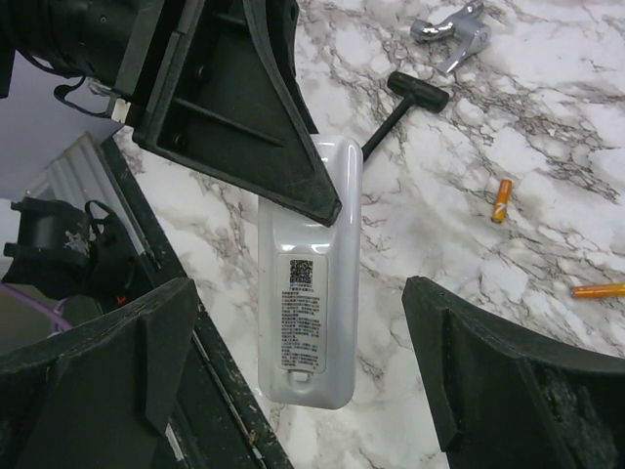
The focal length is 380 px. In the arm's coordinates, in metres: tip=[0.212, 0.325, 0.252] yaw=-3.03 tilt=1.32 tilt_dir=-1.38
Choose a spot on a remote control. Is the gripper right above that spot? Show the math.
Remote control: pixel (308, 293)
Where the gripper would land: (321, 304)
Offset right in the picture ≈ -0.005 m
Offset up in the picture ≈ 0.006 m
Picture right, in the arm's axes = (cos(yaw), sin(yaw)) = (cos(-3.03), sin(-3.03)) = (-0.994, -0.111)
Picture up, in the arm's axes = (-sin(yaw), cos(yaw)) = (0.111, -0.994)
Move = offset right × picture right + offset up × picture up = -0.005 × (-0.994, -0.111) + 0.006 × (0.111, -0.994) = (0.006, -0.005) m
Target = tip + move = (0.212, 0.325) + (0.006, -0.005) = (0.218, 0.320) m
Length of the move = √(0.006² + (-0.005)²) = 0.008 m
Lined up (within 0.02 m)? 0.008 < 0.02, so yes
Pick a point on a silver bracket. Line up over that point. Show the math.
Silver bracket: pixel (451, 24)
Where the gripper would land: (321, 304)
Offset right in the picture ≈ 0.112 m
Offset up in the picture ≈ 0.362 m
Picture right, in the arm's axes = (cos(yaw), sin(yaw)) = (cos(-3.03), sin(-3.03)) = (-0.994, -0.111)
Picture up, in the arm's axes = (-sin(yaw), cos(yaw)) = (0.111, -0.994)
Move = offset right × picture right + offset up × picture up = 0.112 × (-0.994, -0.111) + 0.362 × (0.111, -0.994) = (-0.071, -0.372) m
Target = tip + move = (0.212, 0.325) + (-0.071, -0.372) = (0.141, -0.047) m
Length of the move = √((-0.071)² + (-0.372)²) = 0.379 m
Lined up already (within 0.02 m)? 0.379 ≥ 0.02, so no
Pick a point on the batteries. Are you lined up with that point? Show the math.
Batteries: pixel (501, 200)
Where the gripper would land: (321, 304)
Offset right in the picture ≈ 0.121 m
Offset up in the picture ≈ 0.136 m
Picture right, in the arm's axes = (cos(yaw), sin(yaw)) = (cos(-3.03), sin(-3.03)) = (-0.994, -0.111)
Picture up, in the arm's axes = (-sin(yaw), cos(yaw)) = (0.111, -0.994)
Move = offset right × picture right + offset up × picture up = 0.121 × (-0.994, -0.111) + 0.136 × (0.111, -0.994) = (-0.105, -0.149) m
Target = tip + move = (0.212, 0.325) + (-0.105, -0.149) = (0.107, 0.176) m
Length of the move = √((-0.105)² + (-0.149)²) = 0.182 m
Lined up (within 0.02 m)? 0.182 ≥ 0.02, so no
